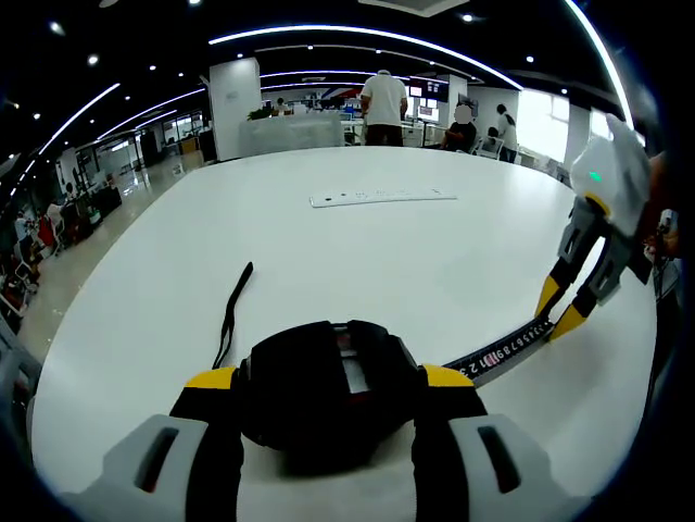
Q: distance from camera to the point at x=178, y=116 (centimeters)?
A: I'd estimate 366.9 centimeters.
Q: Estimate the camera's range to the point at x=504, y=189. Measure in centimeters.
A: The camera is 52.7 centimeters from the point at x=504, y=189.
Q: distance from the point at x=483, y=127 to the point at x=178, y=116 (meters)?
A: Looks like 7.780 meters.
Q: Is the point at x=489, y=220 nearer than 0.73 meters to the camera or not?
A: Yep
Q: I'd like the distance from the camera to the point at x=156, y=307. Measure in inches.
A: The point at x=156, y=307 sits about 7.5 inches away.
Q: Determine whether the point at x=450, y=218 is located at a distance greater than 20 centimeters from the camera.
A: Yep
